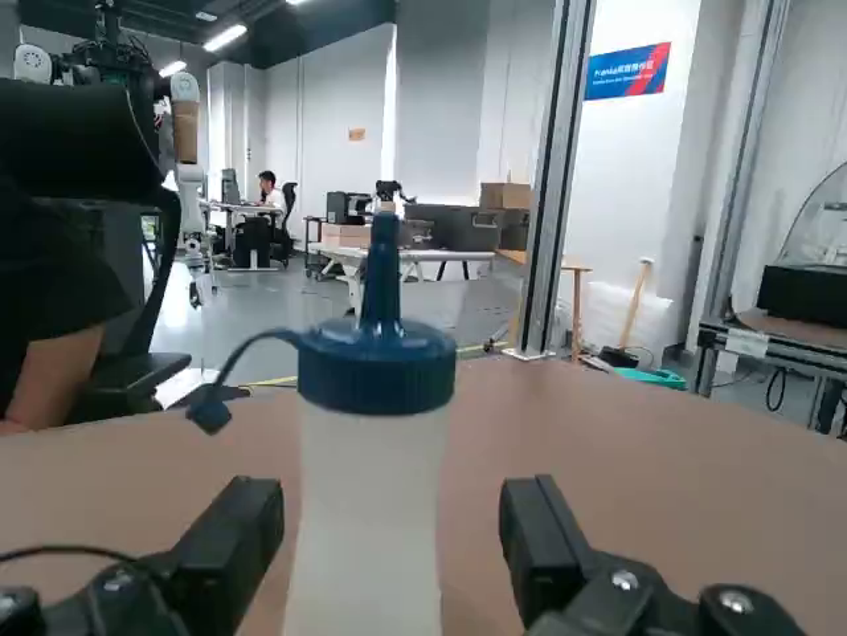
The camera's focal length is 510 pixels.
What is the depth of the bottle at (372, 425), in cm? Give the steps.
Real size ~ 4.8 cm
Edges: (302, 422), (446, 430)
Size in pixels = sqrt((446 - 302)**2 + (430 - 422)**2) = 144 px
Distance from the camera = focal length * real size / size in pixels = 510 * 4.8 / 144 = 17.0 cm
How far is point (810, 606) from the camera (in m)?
0.285
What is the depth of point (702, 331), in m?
1.188
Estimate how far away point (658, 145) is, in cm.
330.9
